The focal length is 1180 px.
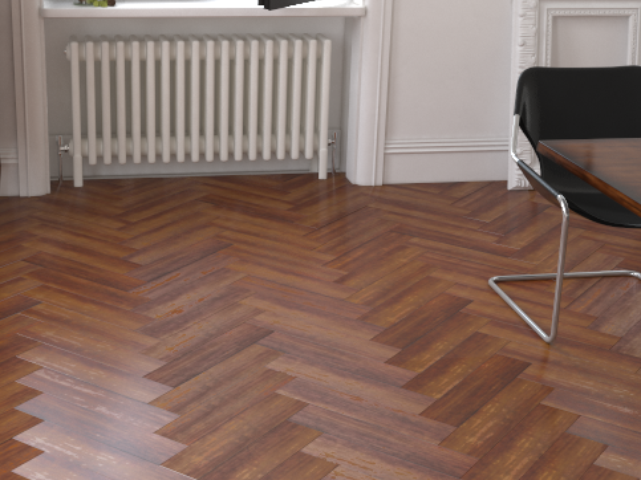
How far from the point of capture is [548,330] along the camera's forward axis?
4.31m

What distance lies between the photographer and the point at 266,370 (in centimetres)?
389

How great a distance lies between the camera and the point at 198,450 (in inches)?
133

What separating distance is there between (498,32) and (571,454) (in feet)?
9.76

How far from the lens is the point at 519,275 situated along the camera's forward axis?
15.7 feet

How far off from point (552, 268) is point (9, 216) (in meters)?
2.42

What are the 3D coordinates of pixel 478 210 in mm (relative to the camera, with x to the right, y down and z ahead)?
(752, -143, 5672)

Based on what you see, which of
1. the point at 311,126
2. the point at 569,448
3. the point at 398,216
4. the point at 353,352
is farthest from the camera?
the point at 311,126

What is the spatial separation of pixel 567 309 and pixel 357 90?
6.05ft

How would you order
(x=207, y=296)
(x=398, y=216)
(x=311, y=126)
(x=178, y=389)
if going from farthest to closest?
(x=311, y=126) → (x=398, y=216) → (x=207, y=296) → (x=178, y=389)

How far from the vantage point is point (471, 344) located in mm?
4170

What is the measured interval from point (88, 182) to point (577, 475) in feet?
10.8

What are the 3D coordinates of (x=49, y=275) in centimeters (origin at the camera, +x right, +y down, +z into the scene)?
(-108, 14, 464)

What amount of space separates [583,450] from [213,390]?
114cm

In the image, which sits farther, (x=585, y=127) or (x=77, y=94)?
(x=77, y=94)

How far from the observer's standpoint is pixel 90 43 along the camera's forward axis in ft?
18.4

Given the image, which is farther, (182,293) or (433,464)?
(182,293)

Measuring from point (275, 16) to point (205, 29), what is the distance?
0.40m

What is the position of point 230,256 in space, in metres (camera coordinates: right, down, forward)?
(-0.38, 0.07, 4.93)

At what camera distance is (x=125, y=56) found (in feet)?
18.7

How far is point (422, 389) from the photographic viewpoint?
3.81 m

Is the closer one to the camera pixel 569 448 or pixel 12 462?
pixel 12 462

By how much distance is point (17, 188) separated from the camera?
18.4 ft
